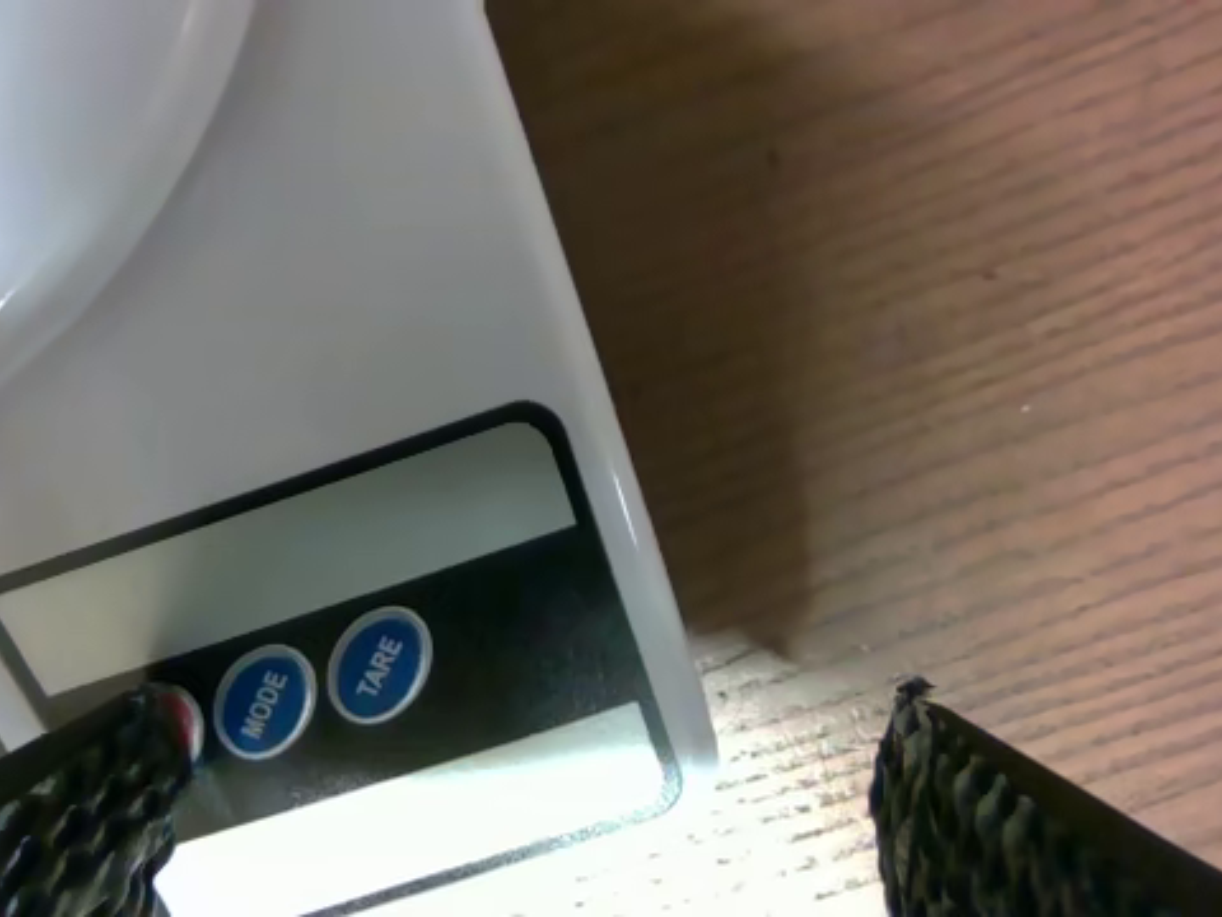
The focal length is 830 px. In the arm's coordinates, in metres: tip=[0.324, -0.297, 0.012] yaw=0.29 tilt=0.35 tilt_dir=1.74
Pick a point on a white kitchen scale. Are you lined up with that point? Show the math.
White kitchen scale: pixel (278, 505)
Where the gripper would land: (526, 739)
Offset right in the picture ≈ -0.027 m
Offset up in the picture ≈ 0.029 m
Picture right, in the arm's axes = (cos(yaw), sin(yaw)) = (cos(0.29), sin(0.29)) = (0.958, 0.286)
Picture up, in the arm's axes = (-sin(yaw), cos(yaw)) = (-0.286, 0.958)
Move = offset right × picture right + offset up × picture up = -0.027 × (0.958, 0.286) + 0.029 × (-0.286, 0.958) = (-0.034, 0.020) m
New position = tip + move = (0.324, -0.297) + (-0.034, 0.020) = (0.290, -0.277) m
Length of the move = √((-0.034)² + 0.020²) = 0.039 m
Lined up (within 0.02 m)? 0.039 ≥ 0.02, so no
